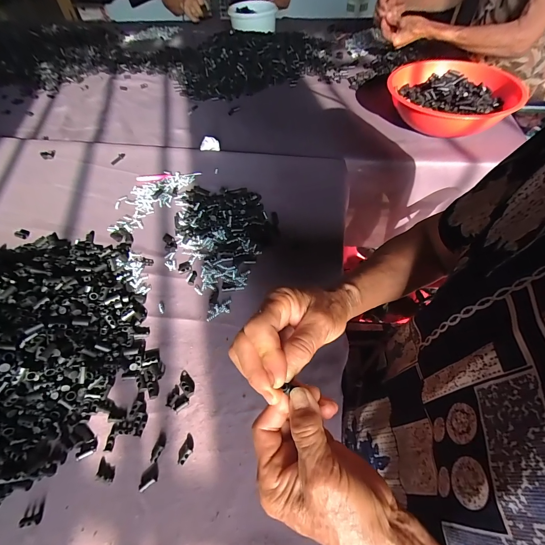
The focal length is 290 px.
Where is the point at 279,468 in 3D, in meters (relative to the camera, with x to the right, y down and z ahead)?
(0.005, 0.130, 0.196)

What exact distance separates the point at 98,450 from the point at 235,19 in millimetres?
1157

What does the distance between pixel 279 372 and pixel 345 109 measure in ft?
2.27

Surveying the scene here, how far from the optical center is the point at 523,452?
16.2 cm

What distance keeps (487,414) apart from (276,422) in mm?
140

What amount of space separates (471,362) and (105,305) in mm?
386

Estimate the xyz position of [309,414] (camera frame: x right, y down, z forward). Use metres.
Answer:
(0.025, 0.095, 0.196)

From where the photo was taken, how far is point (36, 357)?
0.32 meters

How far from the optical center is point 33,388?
30.2 centimetres

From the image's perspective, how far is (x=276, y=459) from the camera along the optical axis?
200 mm

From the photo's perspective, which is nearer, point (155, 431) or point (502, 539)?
point (502, 539)

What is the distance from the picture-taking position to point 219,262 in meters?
0.43

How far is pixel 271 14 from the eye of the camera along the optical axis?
96.7 cm

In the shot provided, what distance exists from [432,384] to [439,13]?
113.4cm

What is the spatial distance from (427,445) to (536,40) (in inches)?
37.23

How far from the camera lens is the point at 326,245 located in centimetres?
43.8

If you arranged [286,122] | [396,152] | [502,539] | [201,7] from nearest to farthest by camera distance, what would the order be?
[502,539] → [396,152] → [286,122] → [201,7]

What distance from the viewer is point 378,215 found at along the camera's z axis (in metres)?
0.69

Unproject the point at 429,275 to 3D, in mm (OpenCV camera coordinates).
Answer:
(192, 3, 359)

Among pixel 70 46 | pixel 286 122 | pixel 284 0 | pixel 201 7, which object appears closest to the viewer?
pixel 286 122

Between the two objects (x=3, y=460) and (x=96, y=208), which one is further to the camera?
(x=96, y=208)

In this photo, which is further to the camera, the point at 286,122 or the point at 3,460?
the point at 286,122

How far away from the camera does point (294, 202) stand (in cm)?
50.1
